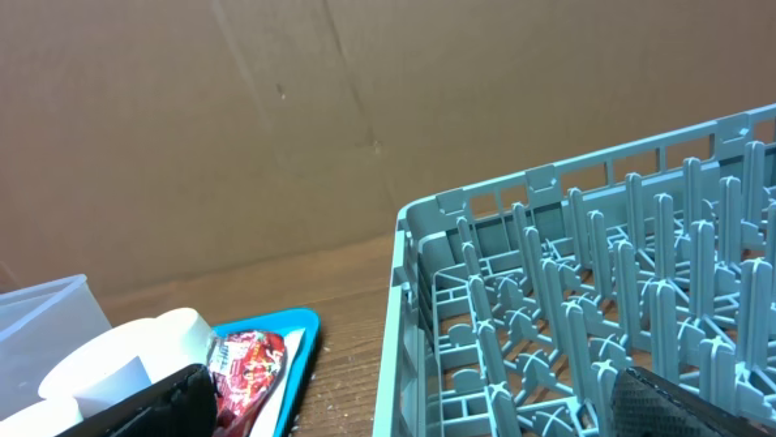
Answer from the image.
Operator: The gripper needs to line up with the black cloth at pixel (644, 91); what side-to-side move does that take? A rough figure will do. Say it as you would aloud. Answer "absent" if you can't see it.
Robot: absent
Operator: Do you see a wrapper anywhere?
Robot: Yes
